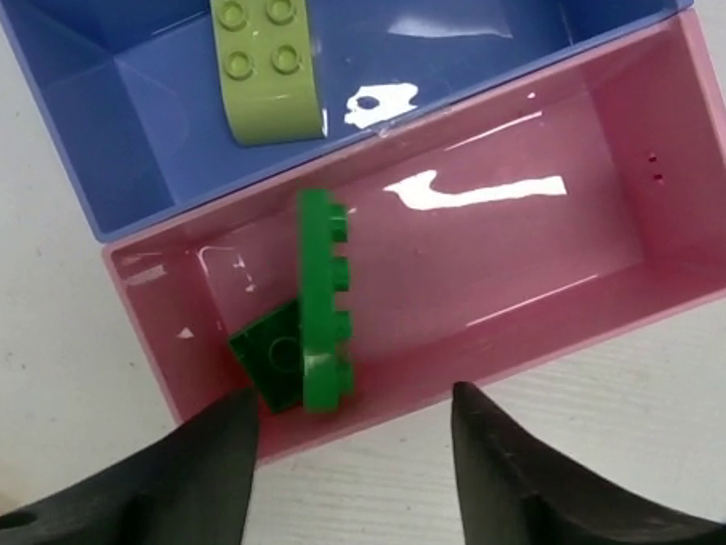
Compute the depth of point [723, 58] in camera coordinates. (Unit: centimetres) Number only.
23.1
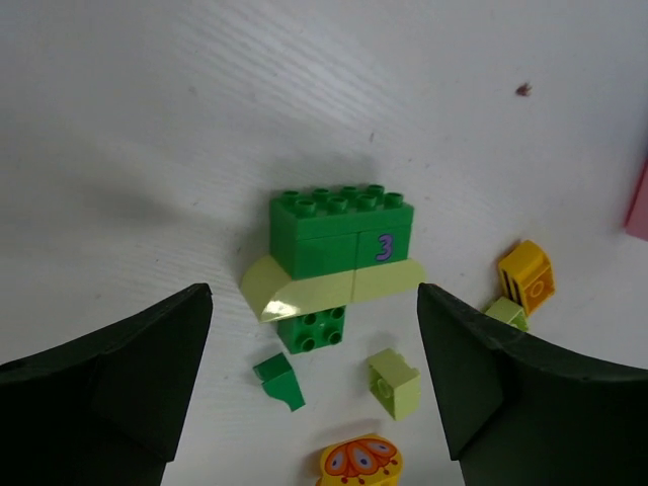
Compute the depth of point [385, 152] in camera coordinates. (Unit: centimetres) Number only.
21.1
